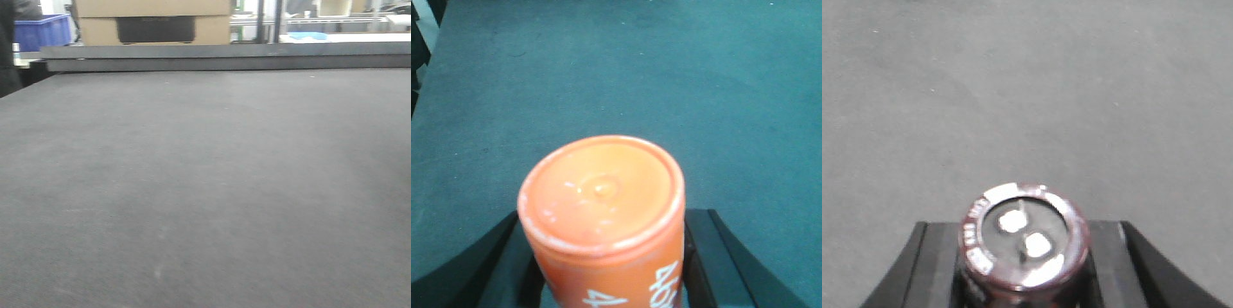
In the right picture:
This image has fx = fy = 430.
spatial distance the surface at <835, 83> to the dark mat near <1006, 73>: 10 in
camera range to the dark mat near <1006, 73>: 25 in
the surface at <1098, 121> distance to camera: 23 in
measured depth of the surface at <1174, 61>: 27 in
